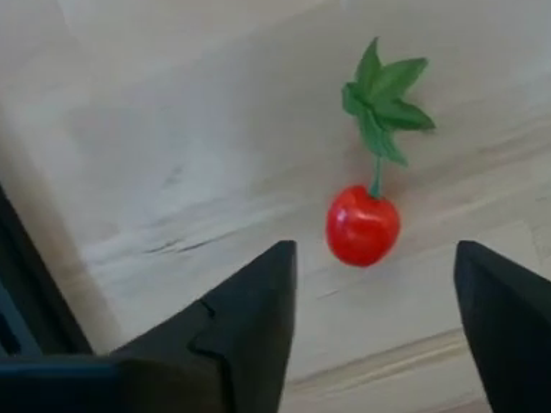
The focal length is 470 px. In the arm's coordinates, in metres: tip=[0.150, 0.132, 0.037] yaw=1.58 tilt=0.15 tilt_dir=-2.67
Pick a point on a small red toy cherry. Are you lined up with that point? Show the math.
Small red toy cherry: at (361, 226)
Spot straight below the gripper: (384, 217)
Offset right in the picture ~ -0.007 m
Offset up in the picture ~ -0.002 m
Picture right, in the arm's axes = (cos(yaw), sin(yaw)) = (cos(1.58), sin(1.58)) = (-0.009, 1.000)
Picture up, in the arm's axes = (-sin(yaw), cos(yaw)) = (-1.000, -0.009)
Move = offset right * picture right + offset up * picture up = -0.007 * (-0.009, 1.000) + (-0.002) * (-1.000, -0.009) = (0.002, -0.007) m
Goal = tip + move = (0.150, 0.132) + (0.002, -0.007) = (0.152, 0.125) m
Length of the move = sqrt(0.002**2 + (-0.007)**2) = 0.007 m
Lined up (within 0.02 m)? 0.007 < 0.02, so yes
